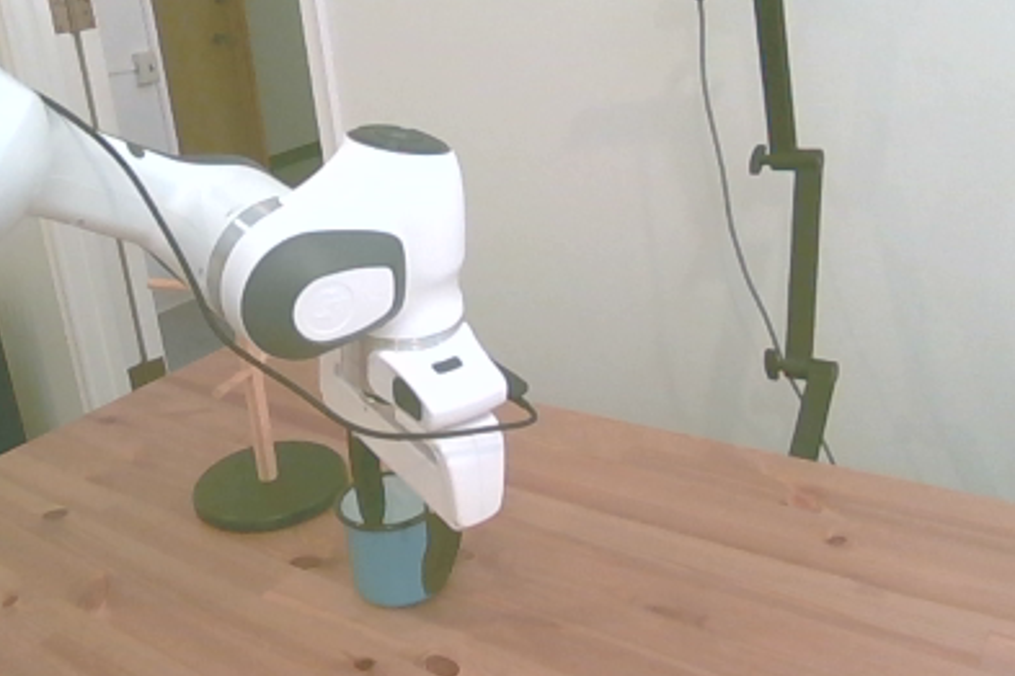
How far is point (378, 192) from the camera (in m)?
0.628
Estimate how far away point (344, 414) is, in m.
0.793
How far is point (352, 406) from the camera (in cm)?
77.8
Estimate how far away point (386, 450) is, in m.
0.745
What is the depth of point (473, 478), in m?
0.665
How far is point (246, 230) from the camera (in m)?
0.615
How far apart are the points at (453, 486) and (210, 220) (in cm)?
23.2
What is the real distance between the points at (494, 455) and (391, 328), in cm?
10.7
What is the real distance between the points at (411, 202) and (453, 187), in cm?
3.3
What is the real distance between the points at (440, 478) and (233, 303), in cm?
19.2
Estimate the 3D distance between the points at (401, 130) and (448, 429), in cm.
19.7
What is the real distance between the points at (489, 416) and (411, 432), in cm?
6.3
